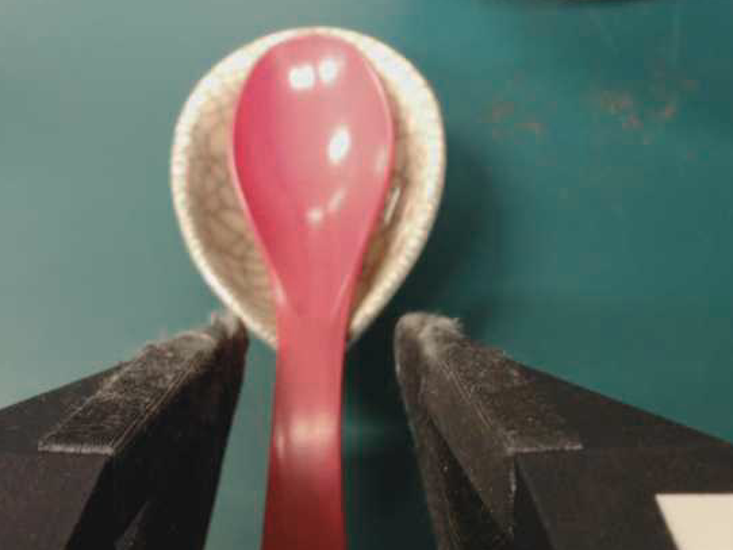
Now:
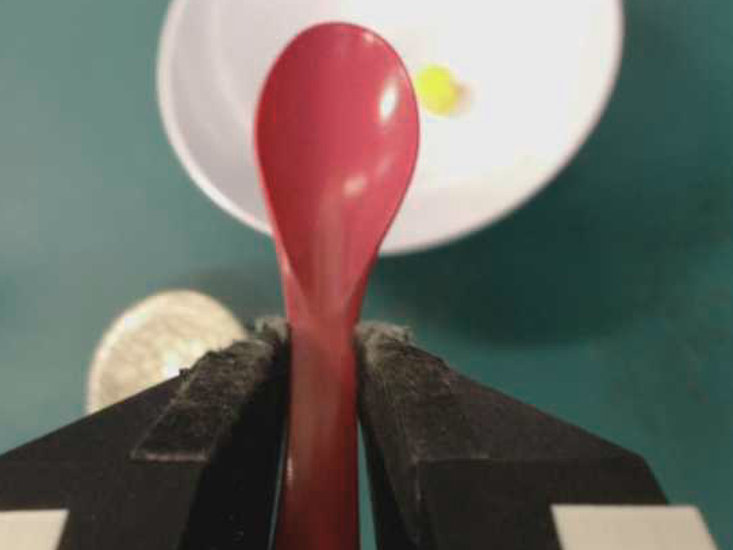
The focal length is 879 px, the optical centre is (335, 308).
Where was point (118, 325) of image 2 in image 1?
[216, 71]
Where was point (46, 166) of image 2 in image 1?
out of view
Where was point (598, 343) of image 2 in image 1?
out of view
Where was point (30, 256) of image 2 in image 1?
[69, 50]
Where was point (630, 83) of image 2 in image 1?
out of view
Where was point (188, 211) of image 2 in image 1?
[295, 4]
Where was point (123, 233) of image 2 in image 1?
[204, 26]
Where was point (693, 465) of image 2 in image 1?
out of view
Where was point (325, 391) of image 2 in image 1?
moved
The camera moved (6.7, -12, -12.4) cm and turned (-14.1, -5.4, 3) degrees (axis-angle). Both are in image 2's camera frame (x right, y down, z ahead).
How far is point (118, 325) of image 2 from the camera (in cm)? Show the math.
Same point in image 1: (216, 71)
Lens distortion: small
Without the rotation = (216, 71) rotated by (14.1, 5.4, -3) degrees = (273, -174)
Shift in y = -174 − 325 = -499 px
Pixels from centre = -174 − 308 = -482 px
Depth = (focal length × move down − pixels from centre × move ahead) ÷ shift = (879 × (-12) − (-482) × (-12.4)) ÷ (-499) = (-10548 − 5976.8) ÷ (-499) = -16524.8 ÷ (-499) = 33.1 cm
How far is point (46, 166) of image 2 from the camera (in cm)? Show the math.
Same point in image 1: out of view, so can't triangulate
Depth ≈ 39.0 cm
